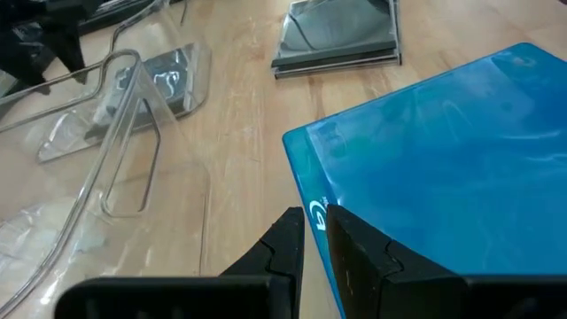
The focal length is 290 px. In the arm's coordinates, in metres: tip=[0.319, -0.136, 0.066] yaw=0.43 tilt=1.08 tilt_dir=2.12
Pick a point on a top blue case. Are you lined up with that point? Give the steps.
Top blue case: at (309, 199)
Spot straight below the gripper: (332, 278)
Gap right in the image: about -0.005 m
Gap up in the image: about 0.029 m
Image right, in the arm's axes = (cos(yaw), sin(yaw)) = (cos(0.43), sin(0.43)) = (0.909, 0.417)
Image up, in the arm's axes = (-sin(yaw), cos(yaw)) = (-0.417, 0.909)
Move = gap right * image right + gap up * image up = -0.005 * (0.909, 0.417) + 0.029 * (-0.417, 0.909) = (-0.017, 0.024) m
Target = tip + move = (0.319, -0.136) + (-0.017, 0.024) = (0.302, -0.112) m
Distance to move = sqrt((-0.017)^2 + 0.024^2) = 0.029 m
Lined up (within 0.02 m)? 0.029 >= 0.02, so no
